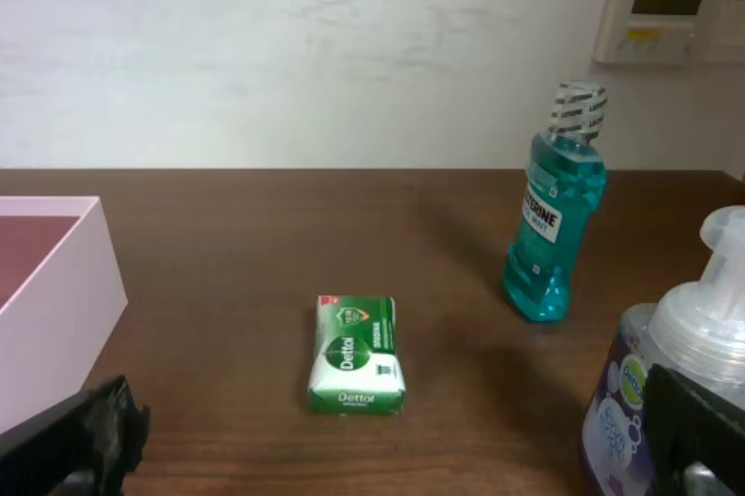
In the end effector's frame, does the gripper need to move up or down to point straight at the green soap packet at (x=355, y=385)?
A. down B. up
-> A
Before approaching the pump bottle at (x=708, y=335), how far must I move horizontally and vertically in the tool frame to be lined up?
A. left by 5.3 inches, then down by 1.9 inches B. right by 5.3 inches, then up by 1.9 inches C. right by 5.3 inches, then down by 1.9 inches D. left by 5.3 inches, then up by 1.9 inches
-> C
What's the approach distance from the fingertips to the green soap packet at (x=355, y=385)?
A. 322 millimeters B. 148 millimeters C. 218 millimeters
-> B
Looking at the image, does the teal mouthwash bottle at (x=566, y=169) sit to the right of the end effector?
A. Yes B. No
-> A
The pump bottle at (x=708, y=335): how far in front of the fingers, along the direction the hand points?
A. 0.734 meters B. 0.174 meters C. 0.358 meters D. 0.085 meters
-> D
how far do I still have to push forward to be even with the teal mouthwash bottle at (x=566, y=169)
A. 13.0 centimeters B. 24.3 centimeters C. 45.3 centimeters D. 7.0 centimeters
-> B
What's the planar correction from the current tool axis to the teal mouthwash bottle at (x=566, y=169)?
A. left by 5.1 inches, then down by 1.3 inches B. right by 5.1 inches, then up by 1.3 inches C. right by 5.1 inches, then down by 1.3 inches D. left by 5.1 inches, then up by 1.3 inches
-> C
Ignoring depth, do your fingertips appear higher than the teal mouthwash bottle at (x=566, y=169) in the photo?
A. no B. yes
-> A
